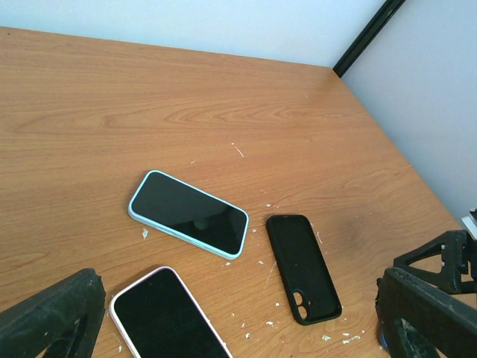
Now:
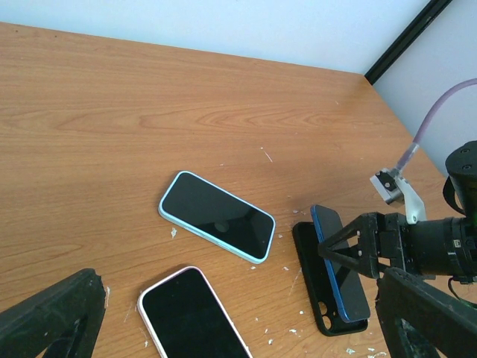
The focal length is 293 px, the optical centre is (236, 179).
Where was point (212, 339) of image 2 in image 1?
[188, 338]
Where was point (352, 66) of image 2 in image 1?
[320, 59]
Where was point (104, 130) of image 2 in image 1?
[67, 131]
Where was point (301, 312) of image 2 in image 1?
[277, 304]
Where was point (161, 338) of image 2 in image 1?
[135, 342]
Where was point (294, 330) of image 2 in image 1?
[270, 322]
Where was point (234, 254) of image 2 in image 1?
[208, 252]
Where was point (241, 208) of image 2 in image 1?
[214, 205]
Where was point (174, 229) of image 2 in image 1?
[145, 230]
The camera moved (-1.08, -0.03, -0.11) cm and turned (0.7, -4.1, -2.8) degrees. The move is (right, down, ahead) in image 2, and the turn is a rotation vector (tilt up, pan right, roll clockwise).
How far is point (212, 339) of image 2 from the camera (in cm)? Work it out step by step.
Match in image 1: (188, 338)
Lens distortion: small
Without the rotation = (188, 338) rotated by (-0.7, 4.1, 2.8) degrees = (201, 339)
Disparity in x = 201 - 212 = -11 px
Pixels from centre = 201 - 236 = -35 px
Depth = (focal length · move right - pixels from centre · move ahead) / disparity = (293 · (-1.08) - (-35) · (-0.11)) / (-11) = (-316.44 - 3.85) / (-11) = -320.29 / (-11) = 29.1 cm
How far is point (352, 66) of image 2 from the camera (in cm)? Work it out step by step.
Match in image 1: (320, 59)
Lens distortion: small
Without the rotation = (320, 59) rotated by (-0.7, 4.1, 2.8) degrees = (349, 65)
Disparity in x = 349 - 352 = -3 px, too small to triangulate
Depth ≈ 83.3 cm
